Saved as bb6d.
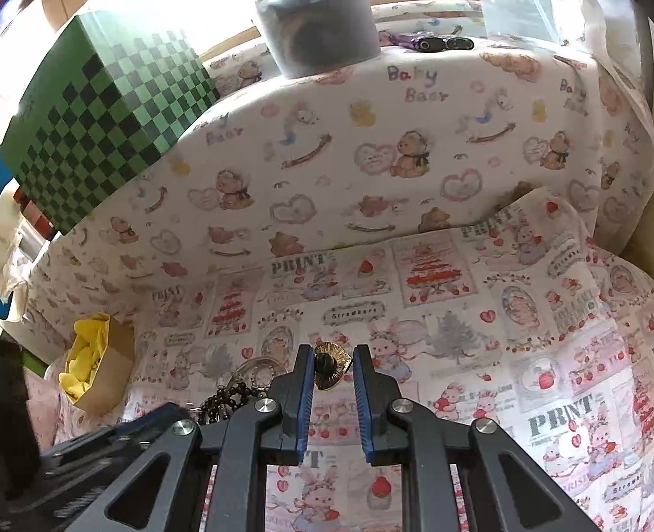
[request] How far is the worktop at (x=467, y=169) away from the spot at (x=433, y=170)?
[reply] 2.8cm
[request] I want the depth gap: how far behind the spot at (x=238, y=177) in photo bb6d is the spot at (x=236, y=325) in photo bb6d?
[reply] 3.6cm
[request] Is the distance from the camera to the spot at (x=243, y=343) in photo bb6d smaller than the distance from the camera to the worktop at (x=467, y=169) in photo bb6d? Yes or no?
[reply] no
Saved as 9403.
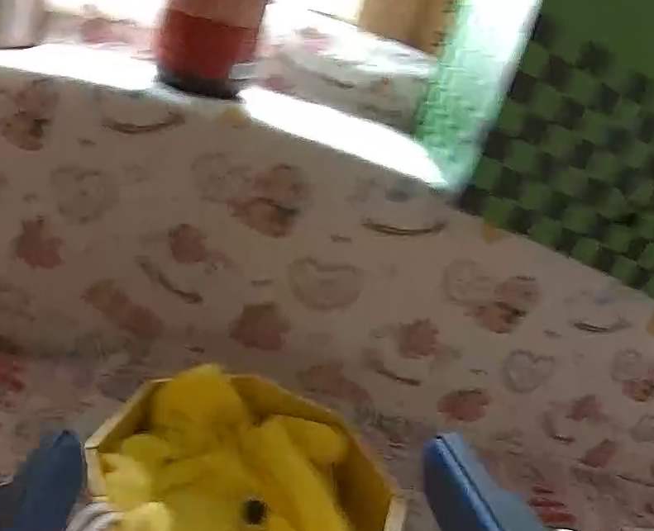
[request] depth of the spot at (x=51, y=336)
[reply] 27.5cm
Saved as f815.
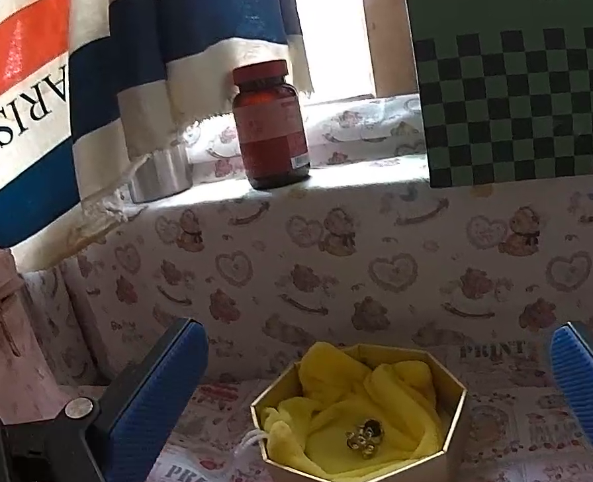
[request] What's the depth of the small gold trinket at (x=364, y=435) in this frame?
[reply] 22.4cm
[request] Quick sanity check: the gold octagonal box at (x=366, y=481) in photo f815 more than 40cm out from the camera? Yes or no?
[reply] no
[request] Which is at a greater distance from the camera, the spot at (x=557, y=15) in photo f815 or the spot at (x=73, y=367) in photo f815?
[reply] the spot at (x=73, y=367) in photo f815
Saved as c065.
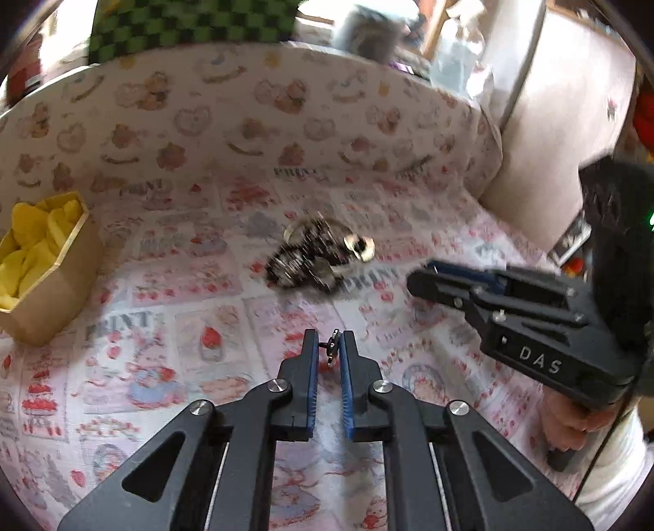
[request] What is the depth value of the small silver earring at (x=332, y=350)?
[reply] 12.4cm
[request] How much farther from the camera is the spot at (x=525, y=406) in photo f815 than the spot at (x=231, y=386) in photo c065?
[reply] 11.0cm
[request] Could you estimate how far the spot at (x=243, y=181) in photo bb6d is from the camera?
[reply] 18.8cm
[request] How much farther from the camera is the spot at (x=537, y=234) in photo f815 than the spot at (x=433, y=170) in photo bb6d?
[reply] 6.5cm
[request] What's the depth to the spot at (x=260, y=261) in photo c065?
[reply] 16.8cm
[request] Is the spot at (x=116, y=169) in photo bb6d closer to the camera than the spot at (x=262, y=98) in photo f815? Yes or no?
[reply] yes
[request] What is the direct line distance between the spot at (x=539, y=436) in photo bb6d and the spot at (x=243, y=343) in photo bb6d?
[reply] 21.9cm
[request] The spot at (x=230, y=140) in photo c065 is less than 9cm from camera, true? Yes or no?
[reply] no
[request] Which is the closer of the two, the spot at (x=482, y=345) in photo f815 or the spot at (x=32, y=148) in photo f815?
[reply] the spot at (x=482, y=345) in photo f815
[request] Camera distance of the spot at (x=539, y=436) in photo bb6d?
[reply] 9.5cm
